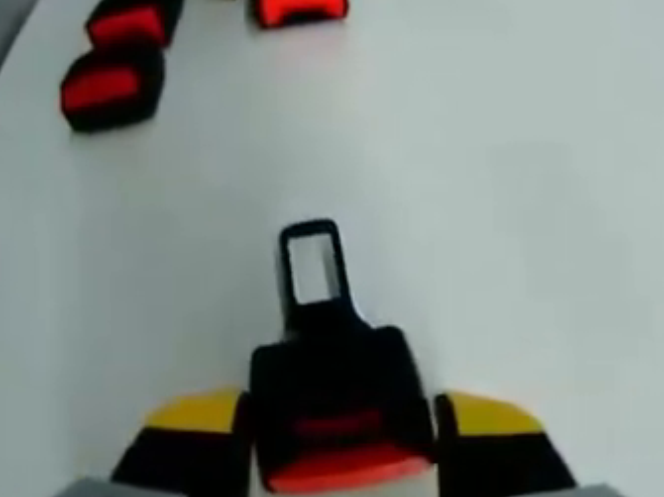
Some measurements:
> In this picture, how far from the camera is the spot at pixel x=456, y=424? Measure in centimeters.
9.1 centimeters.
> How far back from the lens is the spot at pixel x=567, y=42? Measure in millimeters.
195 millimeters.
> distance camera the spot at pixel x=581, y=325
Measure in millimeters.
136 millimeters.
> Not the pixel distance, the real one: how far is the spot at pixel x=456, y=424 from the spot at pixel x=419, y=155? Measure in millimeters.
112 millimeters.
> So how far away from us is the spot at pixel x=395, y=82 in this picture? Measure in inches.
7.3 inches.
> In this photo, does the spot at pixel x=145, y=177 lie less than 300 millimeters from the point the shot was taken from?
Yes.
